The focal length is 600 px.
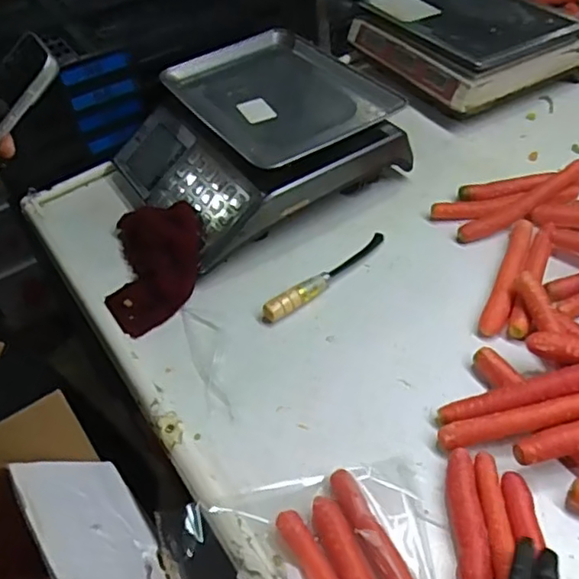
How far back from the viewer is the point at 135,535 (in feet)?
1.956

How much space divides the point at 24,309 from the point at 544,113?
1314 mm

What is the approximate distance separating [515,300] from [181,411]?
0.387 m

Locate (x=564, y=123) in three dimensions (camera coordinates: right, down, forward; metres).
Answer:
(0.428, -0.259, 0.937)

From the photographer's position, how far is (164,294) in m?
0.746

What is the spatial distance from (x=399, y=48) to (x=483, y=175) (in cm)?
30.5

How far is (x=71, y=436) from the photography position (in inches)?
24.59

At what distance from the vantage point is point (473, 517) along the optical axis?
1.687 ft

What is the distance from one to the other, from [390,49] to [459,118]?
199 millimetres

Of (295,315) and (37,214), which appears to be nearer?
(295,315)

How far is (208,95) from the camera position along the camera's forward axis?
884 mm

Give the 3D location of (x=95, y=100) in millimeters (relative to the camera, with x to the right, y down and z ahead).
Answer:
(-299, -291, 925)

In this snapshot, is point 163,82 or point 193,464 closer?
point 193,464

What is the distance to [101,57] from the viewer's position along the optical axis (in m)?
0.913

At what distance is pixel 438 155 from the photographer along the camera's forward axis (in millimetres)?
903

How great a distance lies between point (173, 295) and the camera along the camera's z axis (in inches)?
29.39

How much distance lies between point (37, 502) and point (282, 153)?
49.9 centimetres

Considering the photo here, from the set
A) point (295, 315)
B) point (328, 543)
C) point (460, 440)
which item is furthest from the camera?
point (295, 315)

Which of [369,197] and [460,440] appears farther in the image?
[369,197]

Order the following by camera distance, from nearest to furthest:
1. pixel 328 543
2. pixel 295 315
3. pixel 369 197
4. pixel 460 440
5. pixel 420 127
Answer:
1. pixel 328 543
2. pixel 460 440
3. pixel 295 315
4. pixel 369 197
5. pixel 420 127

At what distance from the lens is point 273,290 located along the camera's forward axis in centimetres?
74.8

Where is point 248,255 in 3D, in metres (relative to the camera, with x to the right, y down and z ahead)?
(-0.053, -0.044, 0.783)

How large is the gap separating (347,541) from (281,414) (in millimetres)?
165
